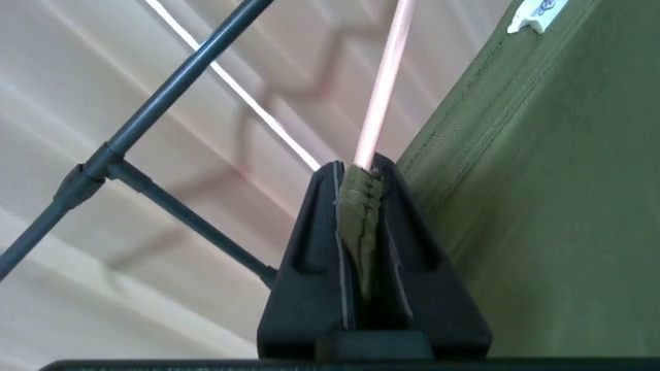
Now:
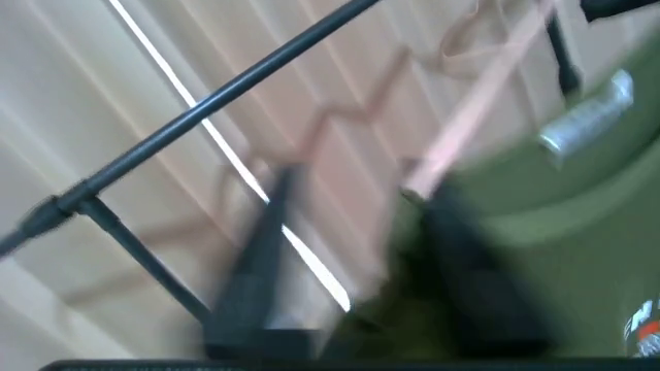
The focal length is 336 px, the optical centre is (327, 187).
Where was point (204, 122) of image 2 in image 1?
[214, 65]
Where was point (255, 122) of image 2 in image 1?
[266, 58]
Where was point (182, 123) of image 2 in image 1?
[190, 68]
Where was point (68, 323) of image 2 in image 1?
[120, 286]
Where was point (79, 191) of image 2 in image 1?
[103, 155]
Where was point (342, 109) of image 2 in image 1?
[358, 31]
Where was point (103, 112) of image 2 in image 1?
[105, 70]
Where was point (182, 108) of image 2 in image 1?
[186, 52]
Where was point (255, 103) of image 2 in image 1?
[263, 37]
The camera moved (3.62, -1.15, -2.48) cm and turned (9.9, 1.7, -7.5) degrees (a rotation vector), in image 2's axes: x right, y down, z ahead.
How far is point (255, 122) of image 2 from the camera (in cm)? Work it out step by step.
Same point in image 1: (266, 58)
Lens distortion: small
Without the rotation = (266, 58) rotated by (-9.9, -1.7, 7.5) degrees = (272, 113)
Parallax in x = 272 − 255 = 17 px
Pixels from centre = 272 − 327 = -55 px
Depth = (focal length × move right − pixels from centre × move ahead) / parallax = (336 × 3.62 − (-55) × (-2.48)) / 17 = (1216.32 − 136.4) / 17 = 1079.92 / 17 = 63.5 cm
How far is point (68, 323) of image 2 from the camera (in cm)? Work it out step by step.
Same point in image 1: (120, 286)
Lens distortion: small
Without the rotation = (120, 286) rotated by (-9.9, -1.7, 7.5) degrees = (76, 324)
Parallax in x = 76 − 68 = 8 px, too small to triangulate
Estimated depth ≈ 60.8 cm
